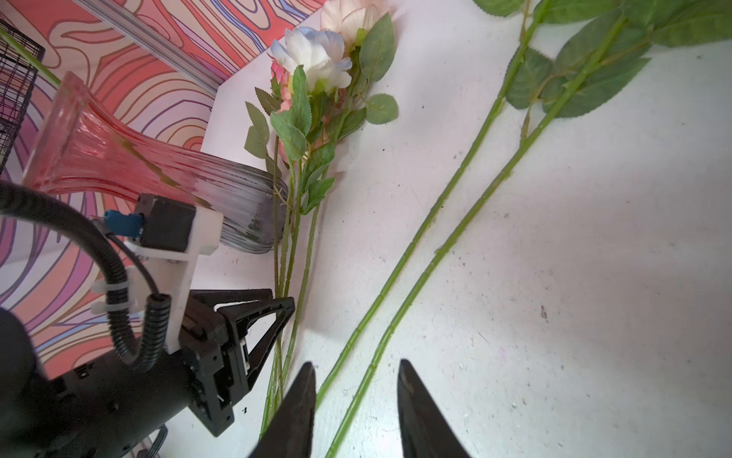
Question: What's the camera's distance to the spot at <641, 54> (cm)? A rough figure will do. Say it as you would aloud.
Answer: fifteen centimetres

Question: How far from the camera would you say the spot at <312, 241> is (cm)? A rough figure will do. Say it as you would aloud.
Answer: twenty-nine centimetres

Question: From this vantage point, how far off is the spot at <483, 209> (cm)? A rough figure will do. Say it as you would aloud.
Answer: nineteen centimetres

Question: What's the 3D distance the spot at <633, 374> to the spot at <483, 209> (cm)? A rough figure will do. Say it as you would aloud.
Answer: eleven centimetres

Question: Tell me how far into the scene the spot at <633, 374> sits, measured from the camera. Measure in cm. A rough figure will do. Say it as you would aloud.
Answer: thirteen centimetres

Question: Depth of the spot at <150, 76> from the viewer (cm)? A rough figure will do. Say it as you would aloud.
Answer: sixty-one centimetres

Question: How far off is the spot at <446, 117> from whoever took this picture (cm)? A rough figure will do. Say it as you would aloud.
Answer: twenty-three centimetres

